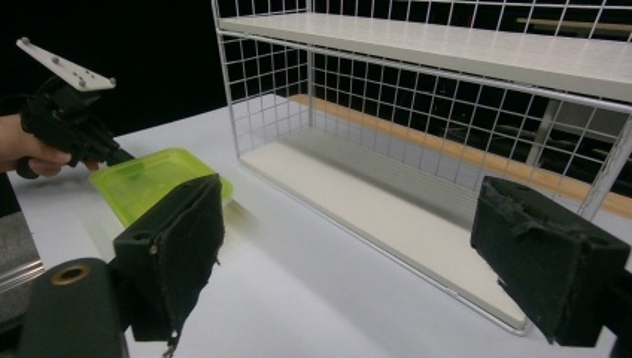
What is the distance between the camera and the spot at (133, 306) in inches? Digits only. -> 2.6
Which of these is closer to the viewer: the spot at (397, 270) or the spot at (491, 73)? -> spot at (491, 73)
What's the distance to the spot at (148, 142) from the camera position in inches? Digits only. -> 21.7
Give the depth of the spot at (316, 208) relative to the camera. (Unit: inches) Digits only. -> 15.3
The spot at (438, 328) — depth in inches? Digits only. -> 10.4
